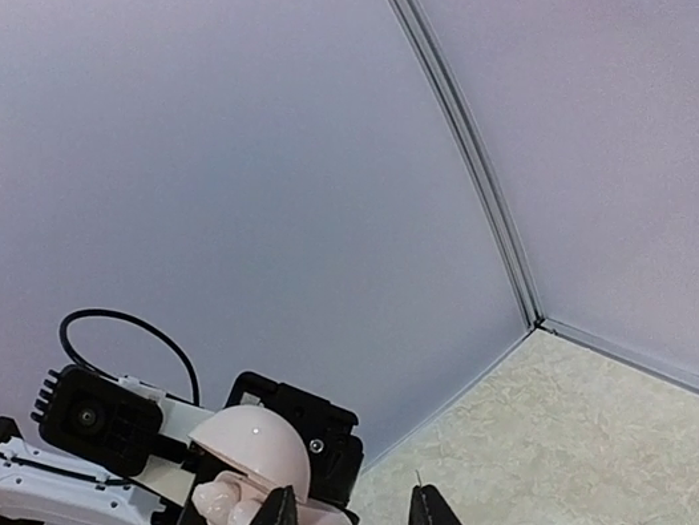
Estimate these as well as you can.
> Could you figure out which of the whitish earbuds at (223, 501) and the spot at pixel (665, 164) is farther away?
spot at pixel (665, 164)
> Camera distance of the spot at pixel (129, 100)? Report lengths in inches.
20.0
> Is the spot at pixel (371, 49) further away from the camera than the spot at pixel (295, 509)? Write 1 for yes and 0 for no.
1
